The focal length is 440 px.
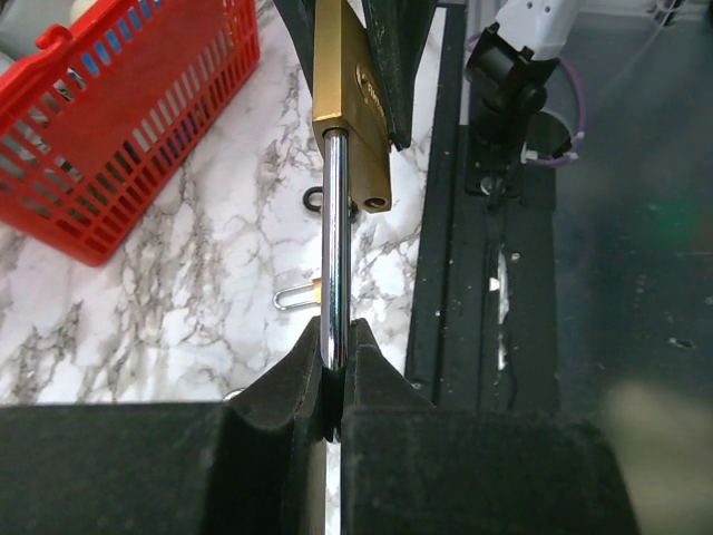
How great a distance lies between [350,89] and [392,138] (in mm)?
35

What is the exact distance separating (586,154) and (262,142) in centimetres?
42.9

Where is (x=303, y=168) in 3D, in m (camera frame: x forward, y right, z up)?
(0.568, -0.073, 0.135)

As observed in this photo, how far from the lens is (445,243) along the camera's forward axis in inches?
20.77

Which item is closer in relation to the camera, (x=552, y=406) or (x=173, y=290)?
(x=552, y=406)

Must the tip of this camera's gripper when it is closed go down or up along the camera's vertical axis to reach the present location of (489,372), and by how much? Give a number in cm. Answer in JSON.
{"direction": "down", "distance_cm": 8.7}

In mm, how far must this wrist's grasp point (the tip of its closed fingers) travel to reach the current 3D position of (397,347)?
334

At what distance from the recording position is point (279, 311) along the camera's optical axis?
0.492m

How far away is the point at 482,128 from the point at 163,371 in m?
0.475

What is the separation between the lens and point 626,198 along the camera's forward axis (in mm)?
540

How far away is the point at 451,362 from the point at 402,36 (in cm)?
37.8

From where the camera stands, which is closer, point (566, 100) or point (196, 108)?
point (196, 108)

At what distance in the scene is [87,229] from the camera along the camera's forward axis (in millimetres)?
454

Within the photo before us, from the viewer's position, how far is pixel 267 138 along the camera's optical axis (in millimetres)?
588

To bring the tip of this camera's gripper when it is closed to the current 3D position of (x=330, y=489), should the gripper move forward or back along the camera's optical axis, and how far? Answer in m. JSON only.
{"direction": "back", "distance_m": 0.092}

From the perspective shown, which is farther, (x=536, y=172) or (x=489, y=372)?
(x=536, y=172)

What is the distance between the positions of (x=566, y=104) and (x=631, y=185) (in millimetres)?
148

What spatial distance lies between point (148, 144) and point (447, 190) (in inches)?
14.07

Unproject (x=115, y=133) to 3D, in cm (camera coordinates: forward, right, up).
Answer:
(43.2, -24.4, 13.9)

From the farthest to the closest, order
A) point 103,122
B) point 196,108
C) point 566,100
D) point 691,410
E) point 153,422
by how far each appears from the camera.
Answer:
point 566,100 → point 196,108 → point 691,410 → point 103,122 → point 153,422

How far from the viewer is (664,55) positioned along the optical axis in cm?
63.4

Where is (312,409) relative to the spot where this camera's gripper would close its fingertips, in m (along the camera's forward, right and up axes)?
(-0.072, -0.002, -0.005)

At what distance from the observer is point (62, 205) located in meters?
0.411

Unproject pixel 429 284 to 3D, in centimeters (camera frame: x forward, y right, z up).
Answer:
(50.9, 8.1, -1.4)

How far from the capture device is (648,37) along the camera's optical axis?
64.9 centimetres

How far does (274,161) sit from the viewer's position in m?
0.573

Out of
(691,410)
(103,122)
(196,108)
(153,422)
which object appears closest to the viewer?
(153,422)
